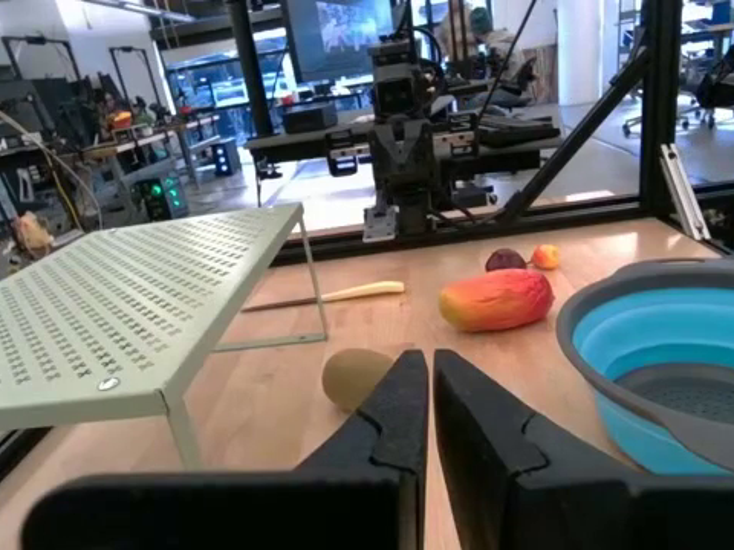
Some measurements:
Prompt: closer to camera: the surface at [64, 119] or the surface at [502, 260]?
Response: The surface at [502, 260]

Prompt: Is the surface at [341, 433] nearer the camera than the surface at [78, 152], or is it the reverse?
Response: The surface at [341, 433]

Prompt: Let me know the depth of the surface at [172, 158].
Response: 4.51 m

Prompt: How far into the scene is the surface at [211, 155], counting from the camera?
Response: 4.91 m

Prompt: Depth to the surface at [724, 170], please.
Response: 3.01 m

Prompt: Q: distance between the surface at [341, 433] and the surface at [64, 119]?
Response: 4.88 m

